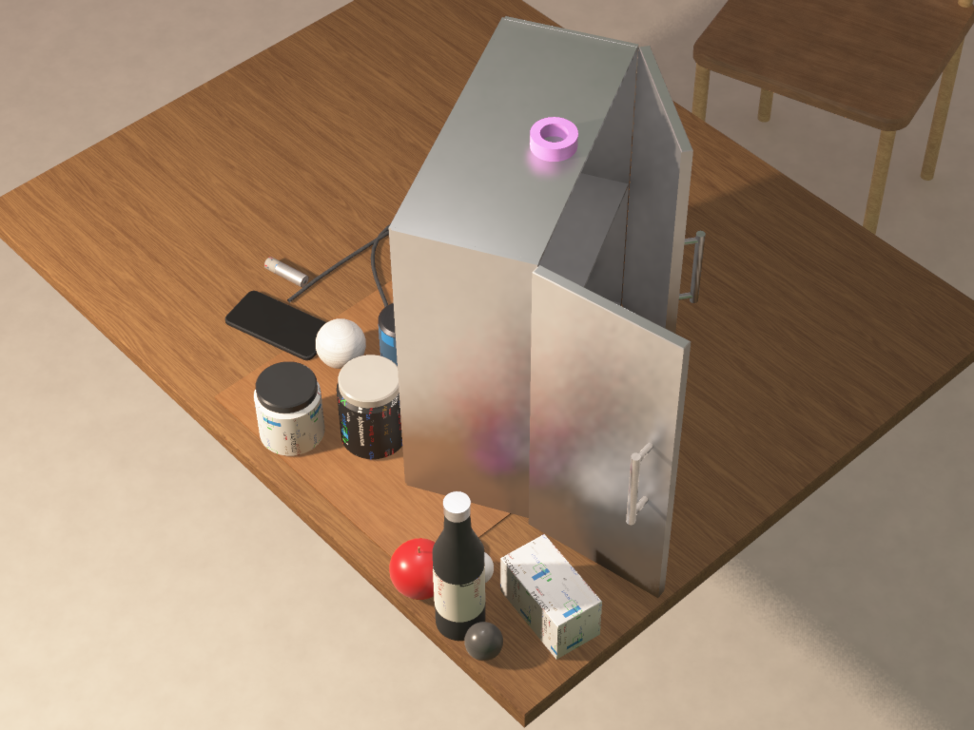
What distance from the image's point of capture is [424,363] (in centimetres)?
225.3

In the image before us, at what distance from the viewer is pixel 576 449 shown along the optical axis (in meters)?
2.224

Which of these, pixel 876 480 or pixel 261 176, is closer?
pixel 261 176

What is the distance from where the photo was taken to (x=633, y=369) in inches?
81.11

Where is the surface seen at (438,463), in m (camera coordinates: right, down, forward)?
(-0.061, 0.122, 2.387)

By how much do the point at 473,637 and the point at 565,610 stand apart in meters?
0.112

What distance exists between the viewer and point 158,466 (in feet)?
11.848

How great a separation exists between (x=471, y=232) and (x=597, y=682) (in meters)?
1.389

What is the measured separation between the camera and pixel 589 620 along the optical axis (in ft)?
7.396

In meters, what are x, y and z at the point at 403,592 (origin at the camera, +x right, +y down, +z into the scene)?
(-0.099, 0.271, 2.297)

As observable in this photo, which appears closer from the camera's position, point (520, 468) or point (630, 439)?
point (630, 439)

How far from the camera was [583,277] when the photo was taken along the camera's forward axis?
2.365 metres

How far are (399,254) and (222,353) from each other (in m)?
0.547

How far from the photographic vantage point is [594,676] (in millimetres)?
3300

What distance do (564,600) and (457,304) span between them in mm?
373

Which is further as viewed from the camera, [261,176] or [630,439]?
[261,176]

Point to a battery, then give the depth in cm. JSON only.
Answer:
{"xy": [286, 272], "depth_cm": 267.4}

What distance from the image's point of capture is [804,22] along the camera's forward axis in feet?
12.267
